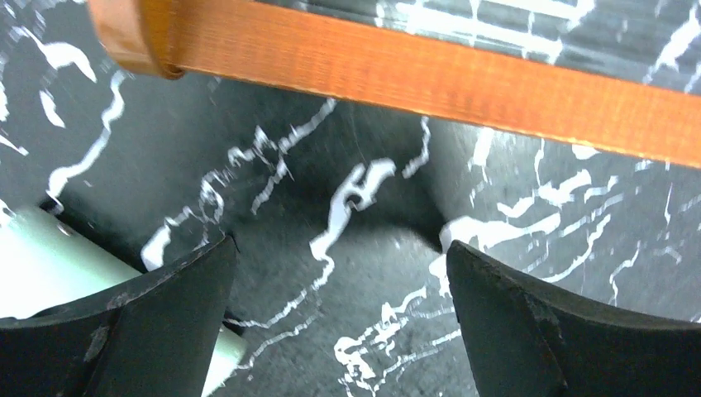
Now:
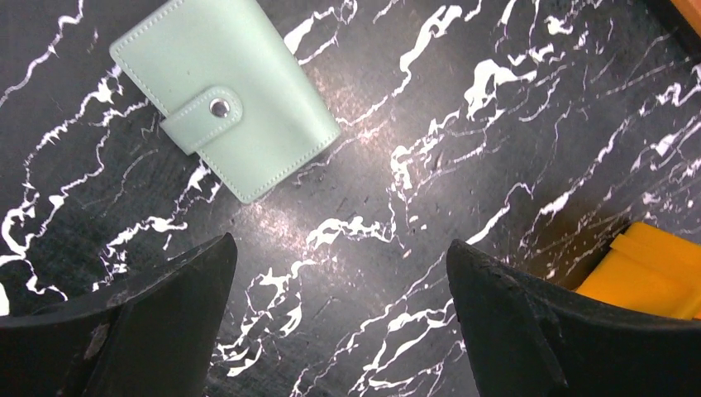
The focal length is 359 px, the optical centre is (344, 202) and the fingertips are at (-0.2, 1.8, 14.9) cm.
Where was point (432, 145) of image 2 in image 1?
[393, 331]
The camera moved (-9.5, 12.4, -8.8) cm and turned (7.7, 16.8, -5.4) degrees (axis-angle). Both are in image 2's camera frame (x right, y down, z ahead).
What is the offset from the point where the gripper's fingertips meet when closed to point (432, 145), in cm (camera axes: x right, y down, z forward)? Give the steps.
Match in image 1: (393, 331)
Lens distortion: small
Corrected for the turn = (393, 331) rotated by (-7.7, -16.8, 5.4) degrees = (271, 389)
Shift in y = 389 - 145 = 244 px
Pixels from centre = 389 - 202 = 187 px
Depth = (focal length * move down - pixels from centre * move ahead) / shift = (359 * 12.4 - 187 * (-8.8)) / 244 = (4451.6 - (-1645.6)) / 244 = 6097.2 / 244 = 25.0 cm
Right of the camera = (x - centre x) * depth / focal length = (432 - 344) * 25.0 / 359 = 6.1 cm
Down from the camera = (y - centre y) * depth / focal length = (145 - 202) * 25.0 / 359 = -4.0 cm
Offset = (right, down, depth) - fingertips = (6.1, -4.0, 25.0) - (-0.2, 1.8, 14.9) = (6.3, -5.8, 10.1) cm
Would closing now pinch that exact spot? no
